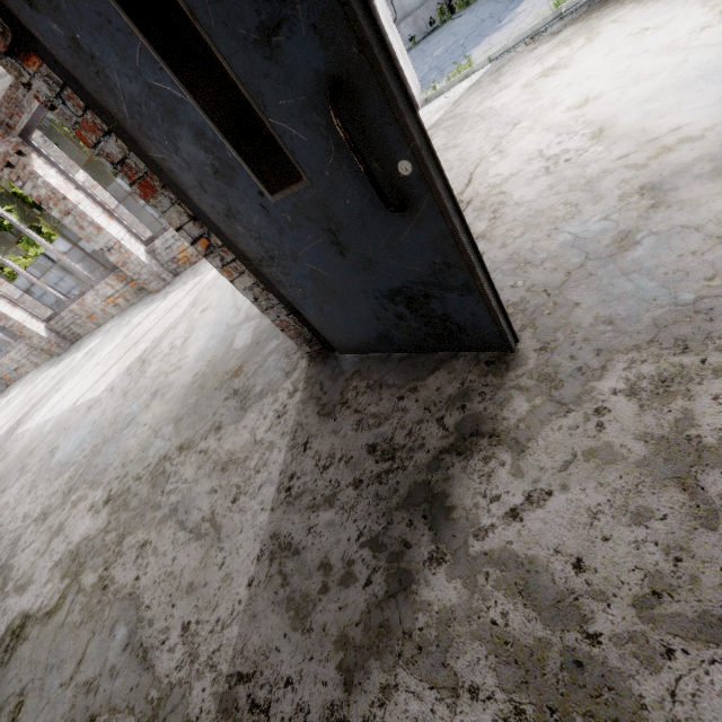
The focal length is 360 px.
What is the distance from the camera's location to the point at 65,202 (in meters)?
5.99

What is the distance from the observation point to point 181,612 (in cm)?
189

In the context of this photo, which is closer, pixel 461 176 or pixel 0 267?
pixel 461 176

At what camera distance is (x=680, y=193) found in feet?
5.69

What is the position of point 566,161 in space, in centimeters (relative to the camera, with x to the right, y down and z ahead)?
(136, -131, 238)

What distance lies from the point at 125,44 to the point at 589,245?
211 centimetres

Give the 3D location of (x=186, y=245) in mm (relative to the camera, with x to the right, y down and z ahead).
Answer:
(-3195, -2120, 6617)

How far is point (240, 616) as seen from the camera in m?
1.67

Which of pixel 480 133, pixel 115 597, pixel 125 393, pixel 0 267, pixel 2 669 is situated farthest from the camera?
pixel 0 267

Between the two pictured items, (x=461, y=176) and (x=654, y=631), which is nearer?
(x=654, y=631)

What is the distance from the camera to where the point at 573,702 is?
0.95 metres

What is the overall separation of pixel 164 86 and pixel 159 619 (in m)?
2.48

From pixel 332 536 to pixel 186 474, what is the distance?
1.52 meters

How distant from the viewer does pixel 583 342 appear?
155cm

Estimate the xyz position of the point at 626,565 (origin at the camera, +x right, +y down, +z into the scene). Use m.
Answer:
(0.78, 0.60, 1.05)

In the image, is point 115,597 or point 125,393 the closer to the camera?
point 115,597

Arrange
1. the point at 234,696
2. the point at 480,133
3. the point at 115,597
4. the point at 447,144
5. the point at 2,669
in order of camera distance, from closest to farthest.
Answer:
the point at 234,696, the point at 115,597, the point at 2,669, the point at 480,133, the point at 447,144

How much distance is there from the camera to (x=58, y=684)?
6.81ft

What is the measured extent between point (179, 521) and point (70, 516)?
1803mm

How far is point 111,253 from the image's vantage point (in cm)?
670

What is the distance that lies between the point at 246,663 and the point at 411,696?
2.52 ft

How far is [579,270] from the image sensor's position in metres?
1.79

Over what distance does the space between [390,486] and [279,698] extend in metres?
0.88
